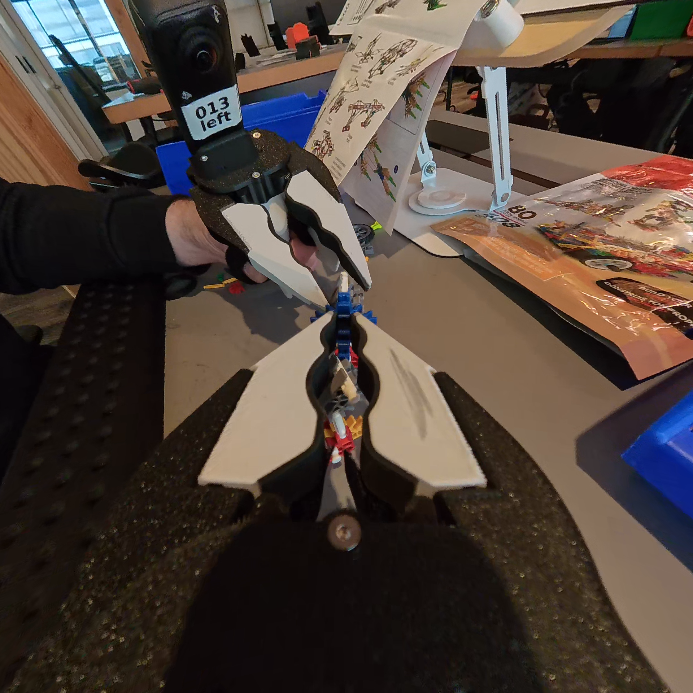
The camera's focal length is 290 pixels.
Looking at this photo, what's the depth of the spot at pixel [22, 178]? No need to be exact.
Approx. 60cm
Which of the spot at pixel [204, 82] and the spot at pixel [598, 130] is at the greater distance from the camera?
The spot at pixel [598, 130]
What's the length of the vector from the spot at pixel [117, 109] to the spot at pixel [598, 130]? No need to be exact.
Approx. 209cm
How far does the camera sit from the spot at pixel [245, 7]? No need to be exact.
Approx. 477cm
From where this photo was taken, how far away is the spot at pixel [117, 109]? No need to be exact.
Approx. 67cm
